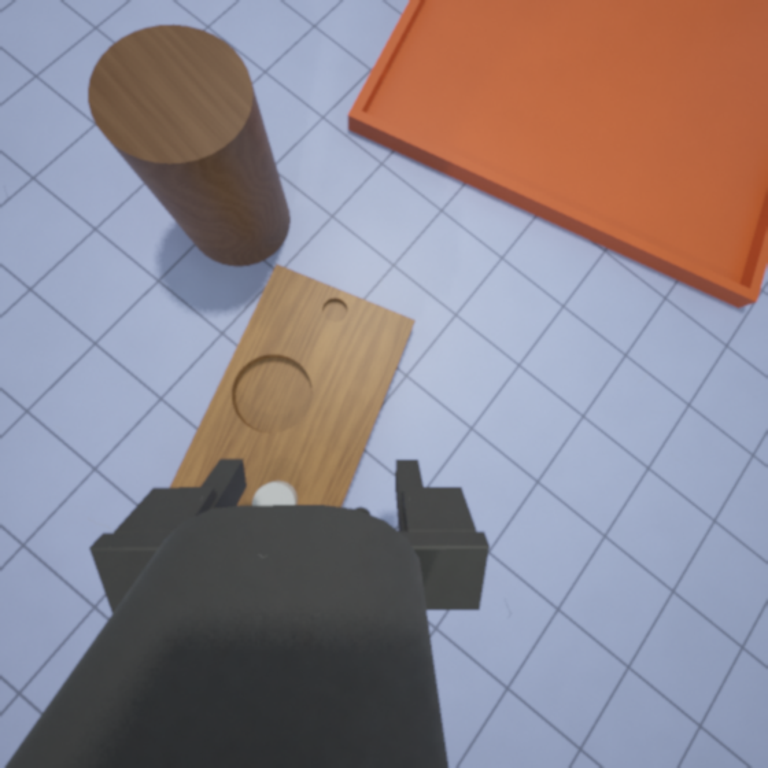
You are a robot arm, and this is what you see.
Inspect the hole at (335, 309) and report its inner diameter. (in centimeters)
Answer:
1.4cm
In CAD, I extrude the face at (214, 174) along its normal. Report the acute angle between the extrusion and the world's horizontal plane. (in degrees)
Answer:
0°
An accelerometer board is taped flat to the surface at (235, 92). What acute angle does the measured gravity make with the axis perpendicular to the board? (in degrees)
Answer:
0°
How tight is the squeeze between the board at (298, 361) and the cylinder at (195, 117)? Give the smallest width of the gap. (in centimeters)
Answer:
1.2cm
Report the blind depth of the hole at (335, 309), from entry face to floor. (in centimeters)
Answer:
0.4cm
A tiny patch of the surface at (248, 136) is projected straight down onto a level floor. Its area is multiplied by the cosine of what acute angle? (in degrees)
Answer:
90°
